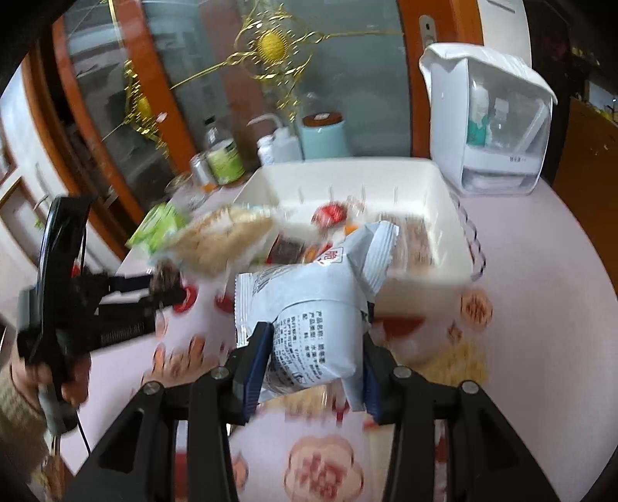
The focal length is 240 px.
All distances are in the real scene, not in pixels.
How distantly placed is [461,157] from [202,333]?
507mm

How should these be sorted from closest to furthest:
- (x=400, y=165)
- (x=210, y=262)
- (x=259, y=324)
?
(x=259, y=324)
(x=210, y=262)
(x=400, y=165)

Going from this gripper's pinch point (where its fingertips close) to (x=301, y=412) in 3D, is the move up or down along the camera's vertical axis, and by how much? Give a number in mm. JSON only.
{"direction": "down", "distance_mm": 119}

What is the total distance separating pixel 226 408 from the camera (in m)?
0.064

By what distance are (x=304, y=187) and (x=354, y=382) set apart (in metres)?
0.385

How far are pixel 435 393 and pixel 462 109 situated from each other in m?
0.405

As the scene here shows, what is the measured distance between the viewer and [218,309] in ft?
1.071

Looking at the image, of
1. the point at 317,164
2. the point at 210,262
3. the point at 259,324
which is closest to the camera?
the point at 259,324

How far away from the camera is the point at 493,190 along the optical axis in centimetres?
35.7

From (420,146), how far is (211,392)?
629 millimetres

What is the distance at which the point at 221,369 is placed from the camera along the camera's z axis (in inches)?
3.07

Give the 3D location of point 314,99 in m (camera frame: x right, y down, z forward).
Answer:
(0.011, -0.394, 0.462)

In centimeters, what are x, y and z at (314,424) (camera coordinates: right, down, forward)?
(0.5, 16.5, 20.6)

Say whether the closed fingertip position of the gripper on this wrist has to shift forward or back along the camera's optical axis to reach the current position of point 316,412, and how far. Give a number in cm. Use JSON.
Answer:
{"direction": "forward", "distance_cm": 8.4}

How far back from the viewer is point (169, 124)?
494 millimetres

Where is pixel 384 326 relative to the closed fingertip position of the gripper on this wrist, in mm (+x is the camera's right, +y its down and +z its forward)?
(87, 35, 134)

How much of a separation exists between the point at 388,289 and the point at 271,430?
19.4 centimetres

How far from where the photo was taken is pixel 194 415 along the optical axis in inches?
2.12

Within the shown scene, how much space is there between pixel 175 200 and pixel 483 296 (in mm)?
677

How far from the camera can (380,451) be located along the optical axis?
0.564 ft

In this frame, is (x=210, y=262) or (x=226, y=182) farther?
(x=226, y=182)

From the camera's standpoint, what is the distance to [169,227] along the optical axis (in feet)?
1.520

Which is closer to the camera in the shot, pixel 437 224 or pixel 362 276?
pixel 362 276

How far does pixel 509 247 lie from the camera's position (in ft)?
0.943

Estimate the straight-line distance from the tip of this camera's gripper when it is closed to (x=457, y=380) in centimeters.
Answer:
16.1

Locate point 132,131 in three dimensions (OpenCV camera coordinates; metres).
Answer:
(-0.616, -0.467, 0.547)

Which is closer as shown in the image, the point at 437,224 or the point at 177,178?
the point at 437,224
